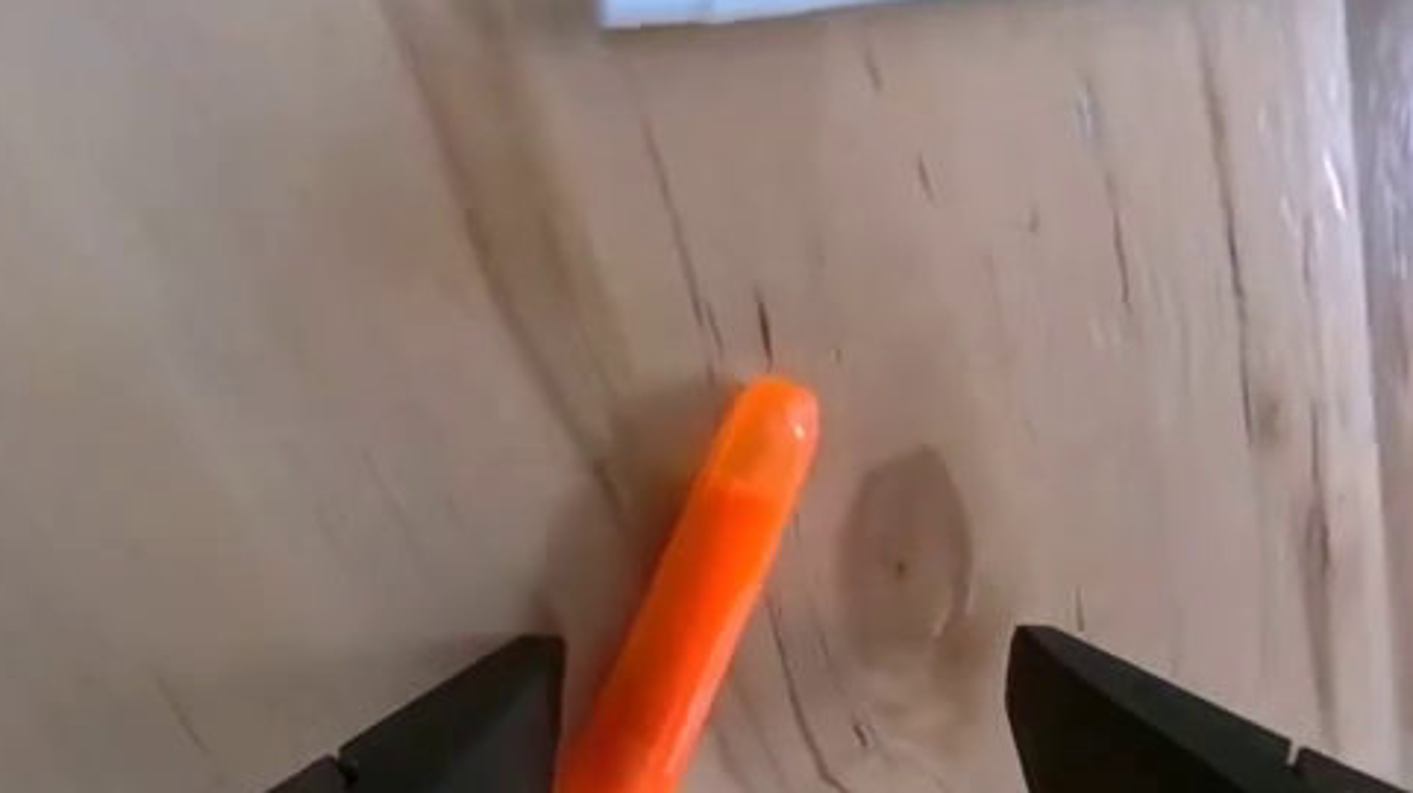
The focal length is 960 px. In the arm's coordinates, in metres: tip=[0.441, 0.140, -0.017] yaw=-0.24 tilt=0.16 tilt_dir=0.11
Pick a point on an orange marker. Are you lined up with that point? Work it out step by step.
Orange marker: at (662, 679)
Going straight down, the gripper lands at: (793, 670)
Gap right in the image: about -0.017 m
Gap up in the image: about 0.009 m
Image right, in the arm's axes = (cos(yaw), sin(yaw)) = (cos(-0.24), sin(-0.24)) = (0.971, -0.238)
Image up, in the arm's axes = (-sin(yaw), cos(yaw)) = (0.238, 0.971)
Move = gap right * image right + gap up * image up = -0.017 * (0.971, -0.238) + 0.009 * (0.238, 0.971) = (-0.014, 0.013) m
Goal = tip + move = (0.441, 0.140) + (-0.014, 0.013) = (0.427, 0.153) m
Distance to move = sqrt((-0.014)^2 + 0.013^2) = 0.019 m
Lined up (within 0.02 m)? 0.019 < 0.02, so yes
